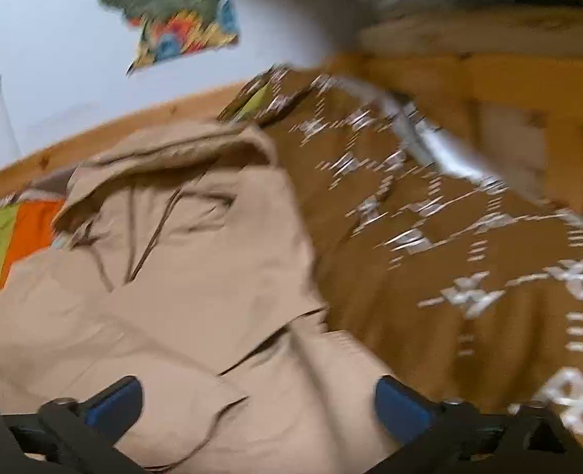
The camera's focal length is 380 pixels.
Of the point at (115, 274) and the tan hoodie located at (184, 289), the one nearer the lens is the tan hoodie located at (184, 289).
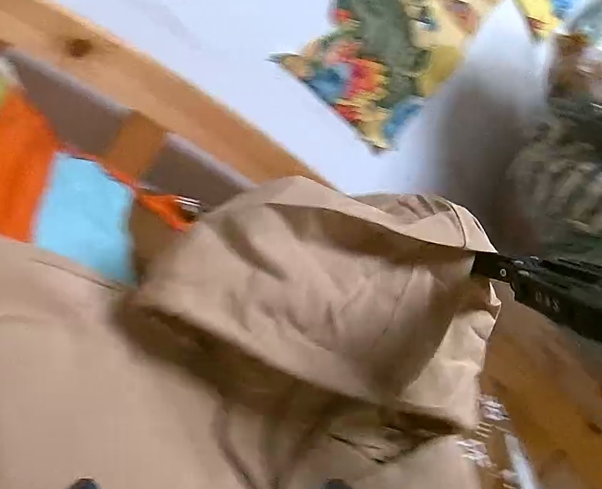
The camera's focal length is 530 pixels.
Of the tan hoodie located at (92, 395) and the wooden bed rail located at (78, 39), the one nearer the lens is the tan hoodie.
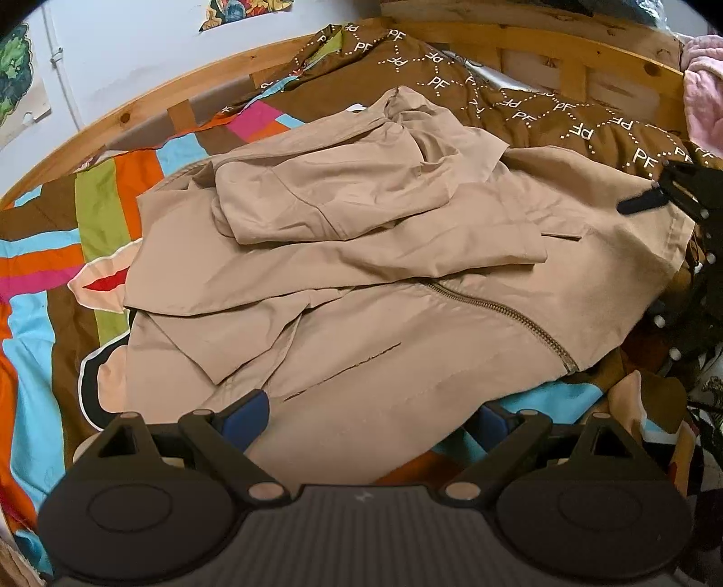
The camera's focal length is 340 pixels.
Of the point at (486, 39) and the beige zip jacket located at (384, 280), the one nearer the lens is the beige zip jacket located at (384, 280).
